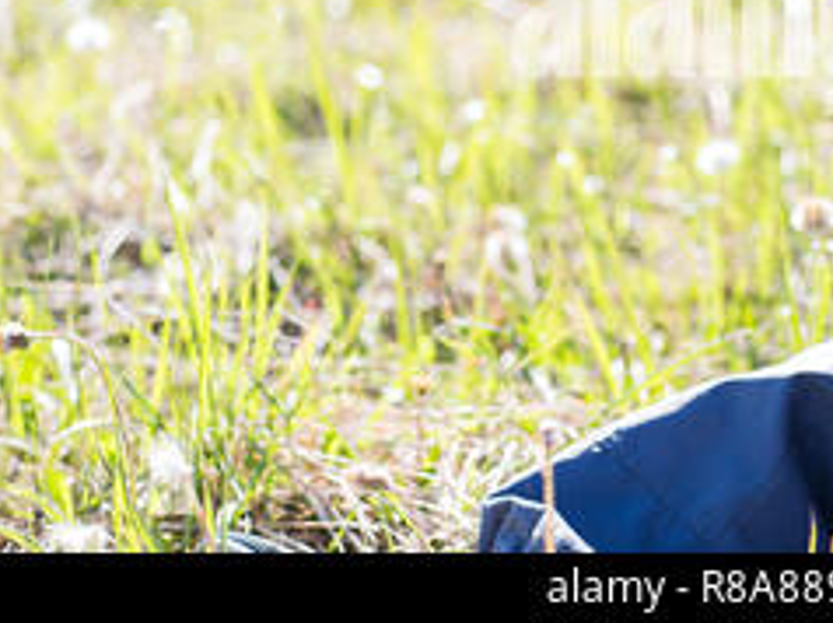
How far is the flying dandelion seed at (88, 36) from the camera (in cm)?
229.9
